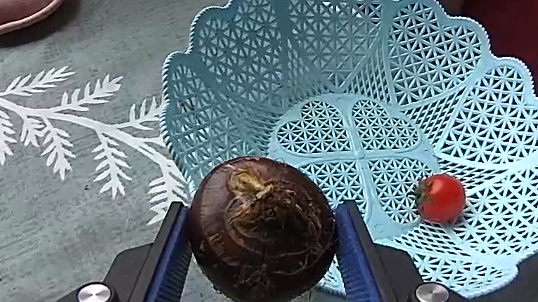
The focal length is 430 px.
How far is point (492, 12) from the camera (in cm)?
91.3
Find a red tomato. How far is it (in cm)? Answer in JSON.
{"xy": [441, 197], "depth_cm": 20.7}
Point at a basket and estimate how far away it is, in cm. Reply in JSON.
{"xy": [374, 93], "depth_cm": 28.5}
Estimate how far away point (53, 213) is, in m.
0.200
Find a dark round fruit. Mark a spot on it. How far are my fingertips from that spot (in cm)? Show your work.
Where the fingertips would meet: pixel (261, 215), depth ≈ 13.1 cm
Dark round fruit: pixel (261, 222), depth ≈ 10.6 cm
Ahead = object depth - fingertip depth = 10.6 - 13.1 = -2.5 cm
Right of the fingertips ≈ 0.0 cm
Down from the fingertips ≈ -0.4 cm
Total distance = √(ahead² + right² + down²) = √((-2.5)² + 0.0² + (-0.4)²) = 2.5 cm
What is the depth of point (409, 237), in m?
0.212
